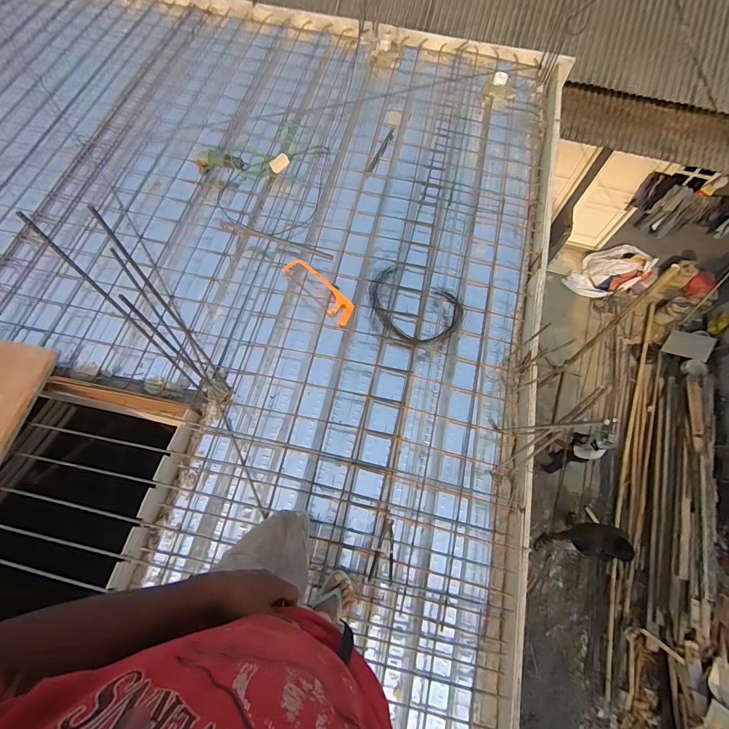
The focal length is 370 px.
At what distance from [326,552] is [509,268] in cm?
171.4

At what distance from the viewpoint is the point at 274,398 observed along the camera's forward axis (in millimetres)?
1698

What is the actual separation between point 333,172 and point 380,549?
6.865ft

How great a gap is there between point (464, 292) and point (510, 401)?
0.622 metres

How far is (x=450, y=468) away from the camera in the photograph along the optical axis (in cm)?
157.7

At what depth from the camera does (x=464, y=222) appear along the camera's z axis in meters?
2.186

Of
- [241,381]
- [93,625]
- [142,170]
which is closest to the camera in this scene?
[93,625]

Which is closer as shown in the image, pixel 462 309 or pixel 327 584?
pixel 327 584

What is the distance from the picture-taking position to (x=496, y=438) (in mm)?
1675

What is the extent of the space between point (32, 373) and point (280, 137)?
6.341ft

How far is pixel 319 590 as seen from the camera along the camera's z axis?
1.323 m

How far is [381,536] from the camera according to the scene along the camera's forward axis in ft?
4.680

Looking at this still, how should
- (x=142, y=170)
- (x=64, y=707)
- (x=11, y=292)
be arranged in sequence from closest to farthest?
(x=64, y=707)
(x=11, y=292)
(x=142, y=170)

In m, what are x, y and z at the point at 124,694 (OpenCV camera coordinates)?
(-0.156, 0.214, 0.239)

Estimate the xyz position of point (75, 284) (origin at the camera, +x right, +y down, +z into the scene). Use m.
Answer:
(-1.507, -0.414, 1.923)

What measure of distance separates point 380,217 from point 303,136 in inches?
32.87

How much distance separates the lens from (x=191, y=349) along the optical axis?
1697 millimetres

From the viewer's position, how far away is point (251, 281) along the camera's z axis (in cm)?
193.8

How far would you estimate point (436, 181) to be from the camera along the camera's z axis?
2279 millimetres

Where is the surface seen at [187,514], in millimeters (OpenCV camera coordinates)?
(-708, 601, 1475)

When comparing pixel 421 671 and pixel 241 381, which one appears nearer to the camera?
pixel 421 671

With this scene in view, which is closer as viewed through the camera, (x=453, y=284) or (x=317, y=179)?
(x=453, y=284)

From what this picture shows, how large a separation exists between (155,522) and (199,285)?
1119 millimetres
